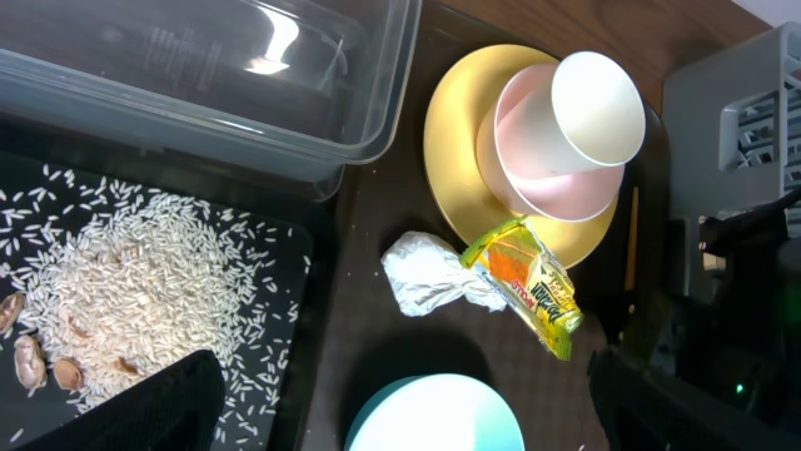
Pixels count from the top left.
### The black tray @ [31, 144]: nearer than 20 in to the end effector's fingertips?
yes

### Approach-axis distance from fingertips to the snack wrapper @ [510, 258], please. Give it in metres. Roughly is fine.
0.17

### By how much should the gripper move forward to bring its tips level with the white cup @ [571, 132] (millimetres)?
181

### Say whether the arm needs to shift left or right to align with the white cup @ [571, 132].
right

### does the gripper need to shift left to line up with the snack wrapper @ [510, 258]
no

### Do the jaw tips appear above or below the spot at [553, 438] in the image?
above

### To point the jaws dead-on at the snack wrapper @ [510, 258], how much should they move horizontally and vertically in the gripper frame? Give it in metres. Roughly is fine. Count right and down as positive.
[0.07, 0.07]

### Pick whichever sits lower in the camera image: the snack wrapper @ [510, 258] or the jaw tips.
the jaw tips

